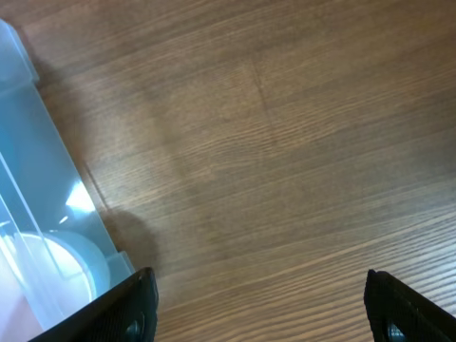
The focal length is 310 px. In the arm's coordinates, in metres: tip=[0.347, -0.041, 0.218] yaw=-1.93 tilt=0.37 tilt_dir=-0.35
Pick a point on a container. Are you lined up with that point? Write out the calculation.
Container: at (26, 185)
Going straight down, the gripper lands at: (270, 190)
Offset right in the picture: about -0.201 m
Offset up in the picture: about 0.011 m
Picture right, in the arm's axes = (cos(yaw), sin(yaw)) = (cos(-1.93), sin(-1.93)) = (-0.352, -0.936)
Picture up, in the arm's axes = (-sin(yaw), cos(yaw)) = (0.936, -0.352)
Move = offset right * picture right + offset up * picture up = -0.201 * (-0.352, -0.936) + 0.011 * (0.936, -0.352) = (0.081, 0.184) m
New position = tip + move = (0.347, -0.041) + (0.081, 0.184) = (0.428, 0.143) m
Length of the move = sqrt(0.081^2 + 0.184^2) = 0.201 m
Lined up (within 0.02 m)? 0.201 >= 0.02, so no
